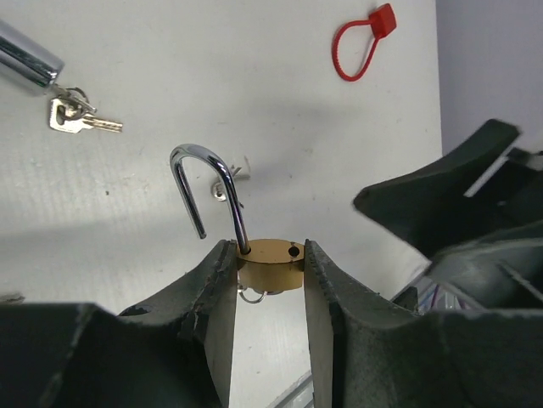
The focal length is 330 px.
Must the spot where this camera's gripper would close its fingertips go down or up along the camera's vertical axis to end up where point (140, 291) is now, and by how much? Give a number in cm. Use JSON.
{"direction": "down", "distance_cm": 3.9}

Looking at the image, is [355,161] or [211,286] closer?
[211,286]

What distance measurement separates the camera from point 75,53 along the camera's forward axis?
0.636 ft

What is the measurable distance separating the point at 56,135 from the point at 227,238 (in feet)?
0.465

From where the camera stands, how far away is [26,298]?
0.180 m

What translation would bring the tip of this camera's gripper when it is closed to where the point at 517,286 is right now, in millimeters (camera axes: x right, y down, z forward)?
(121, 20, 12)

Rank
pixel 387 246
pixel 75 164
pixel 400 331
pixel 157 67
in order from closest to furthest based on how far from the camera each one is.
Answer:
pixel 400 331, pixel 75 164, pixel 157 67, pixel 387 246

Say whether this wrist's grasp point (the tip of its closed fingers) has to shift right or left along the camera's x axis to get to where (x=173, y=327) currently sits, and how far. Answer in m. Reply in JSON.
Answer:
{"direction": "left", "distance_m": 0.017}

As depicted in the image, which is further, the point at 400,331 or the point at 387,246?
the point at 387,246

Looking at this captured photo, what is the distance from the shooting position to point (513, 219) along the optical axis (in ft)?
0.643

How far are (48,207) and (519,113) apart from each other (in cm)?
69.1

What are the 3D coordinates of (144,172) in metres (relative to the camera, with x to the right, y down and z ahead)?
(-0.087, -0.023, 0.226)

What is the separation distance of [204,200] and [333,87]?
0.694 feet

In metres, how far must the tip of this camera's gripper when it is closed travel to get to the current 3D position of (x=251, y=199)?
0.149

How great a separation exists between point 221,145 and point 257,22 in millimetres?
119

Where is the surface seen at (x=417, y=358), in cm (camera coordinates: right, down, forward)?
(1.8, 1.8, 4.0)

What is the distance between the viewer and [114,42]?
209mm

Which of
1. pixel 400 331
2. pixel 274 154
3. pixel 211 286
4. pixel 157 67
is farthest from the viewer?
pixel 274 154

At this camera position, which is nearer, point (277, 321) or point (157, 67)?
point (157, 67)

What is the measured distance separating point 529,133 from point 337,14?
0.421m

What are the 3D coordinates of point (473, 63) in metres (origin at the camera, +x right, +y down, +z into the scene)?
(0.364, -0.260, 0.595)

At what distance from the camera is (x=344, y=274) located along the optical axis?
3.96 inches

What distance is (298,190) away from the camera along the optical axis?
0.339 m

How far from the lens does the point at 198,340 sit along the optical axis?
0.073 m

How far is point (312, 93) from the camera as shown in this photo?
350 millimetres

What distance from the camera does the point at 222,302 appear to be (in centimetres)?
10.2

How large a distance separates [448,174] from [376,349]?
0.184m
